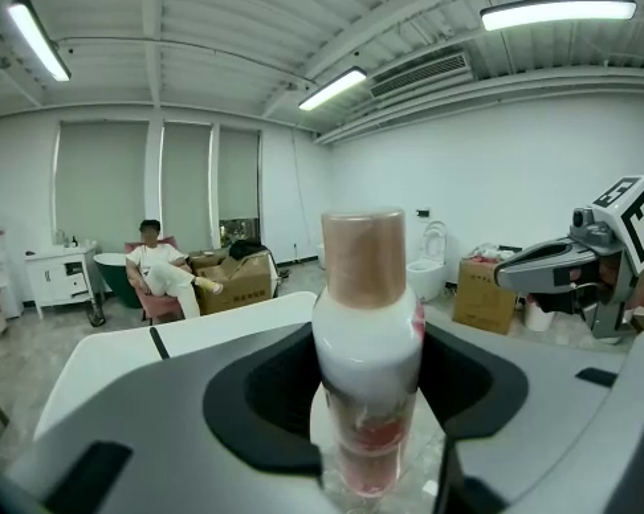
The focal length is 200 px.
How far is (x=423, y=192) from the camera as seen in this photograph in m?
2.474

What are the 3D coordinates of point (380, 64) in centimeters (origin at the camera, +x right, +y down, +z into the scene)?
(57.2, -214.3, 154.7)

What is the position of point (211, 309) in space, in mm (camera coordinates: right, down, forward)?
(-1136, 548, 1986)

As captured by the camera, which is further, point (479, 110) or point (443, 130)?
point (443, 130)

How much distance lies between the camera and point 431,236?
232.5 cm

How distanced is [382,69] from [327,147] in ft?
7.986

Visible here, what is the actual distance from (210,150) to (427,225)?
3.528 m

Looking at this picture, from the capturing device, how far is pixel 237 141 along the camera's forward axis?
300.2 centimetres

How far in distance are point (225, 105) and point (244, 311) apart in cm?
300.6

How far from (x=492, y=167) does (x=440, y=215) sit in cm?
91.4

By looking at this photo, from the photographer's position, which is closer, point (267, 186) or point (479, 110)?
point (479, 110)

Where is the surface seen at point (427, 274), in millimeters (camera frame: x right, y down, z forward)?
(1184, 230, 2075)

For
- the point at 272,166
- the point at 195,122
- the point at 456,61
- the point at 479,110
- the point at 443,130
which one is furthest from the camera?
the point at 272,166

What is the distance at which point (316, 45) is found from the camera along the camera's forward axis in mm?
1370

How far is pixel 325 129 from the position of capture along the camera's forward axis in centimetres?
345.1

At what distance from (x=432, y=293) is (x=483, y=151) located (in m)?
1.864

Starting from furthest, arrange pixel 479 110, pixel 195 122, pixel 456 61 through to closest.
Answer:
pixel 195 122 > pixel 479 110 > pixel 456 61

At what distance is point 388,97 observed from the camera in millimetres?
2025

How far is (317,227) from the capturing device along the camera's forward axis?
4.092 metres

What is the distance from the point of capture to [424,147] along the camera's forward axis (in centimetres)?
228.7

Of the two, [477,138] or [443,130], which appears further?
[443,130]

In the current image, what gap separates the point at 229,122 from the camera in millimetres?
2755

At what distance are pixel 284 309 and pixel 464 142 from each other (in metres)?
2.712
